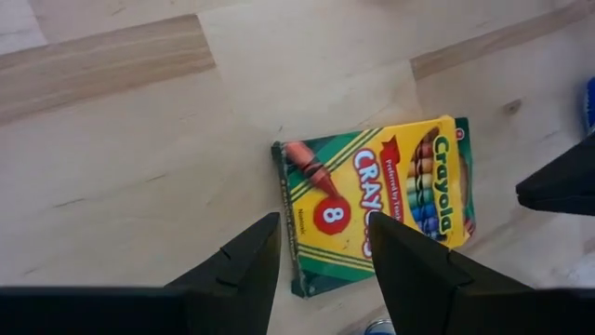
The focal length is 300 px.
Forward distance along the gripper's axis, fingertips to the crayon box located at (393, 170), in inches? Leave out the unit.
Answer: 1.5
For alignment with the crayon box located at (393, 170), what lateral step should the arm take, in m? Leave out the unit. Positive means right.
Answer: +0.035
